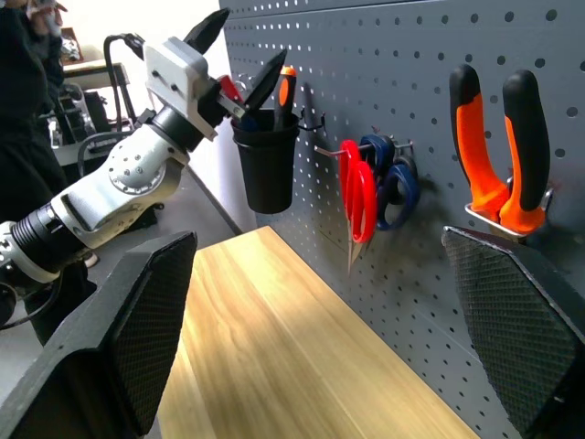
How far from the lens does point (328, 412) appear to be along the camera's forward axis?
0.41 meters

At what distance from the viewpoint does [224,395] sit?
1.486 feet

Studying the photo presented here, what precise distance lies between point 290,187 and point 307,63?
0.491ft

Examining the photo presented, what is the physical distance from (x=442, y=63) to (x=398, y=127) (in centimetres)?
6.9

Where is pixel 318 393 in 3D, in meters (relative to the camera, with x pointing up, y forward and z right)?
(-0.215, 0.435, 0.040)

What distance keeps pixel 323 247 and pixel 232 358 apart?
0.21m

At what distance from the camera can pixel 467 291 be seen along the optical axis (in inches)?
3.57

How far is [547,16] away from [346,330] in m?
0.42

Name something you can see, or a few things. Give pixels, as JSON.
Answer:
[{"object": "person", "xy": [23, 91]}]

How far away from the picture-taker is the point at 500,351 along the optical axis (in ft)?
0.25

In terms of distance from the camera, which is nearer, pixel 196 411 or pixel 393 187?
pixel 393 187

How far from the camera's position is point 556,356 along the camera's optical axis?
0.200ft

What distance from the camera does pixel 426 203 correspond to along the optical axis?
31.8 centimetres

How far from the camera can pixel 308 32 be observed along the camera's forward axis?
1.291 feet

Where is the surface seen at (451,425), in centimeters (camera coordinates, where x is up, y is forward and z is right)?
(-22.4, 38.1, 17.8)

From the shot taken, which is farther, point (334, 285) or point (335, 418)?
point (334, 285)

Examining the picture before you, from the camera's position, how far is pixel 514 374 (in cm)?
7.2

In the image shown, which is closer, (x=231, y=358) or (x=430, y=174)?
(x=430, y=174)
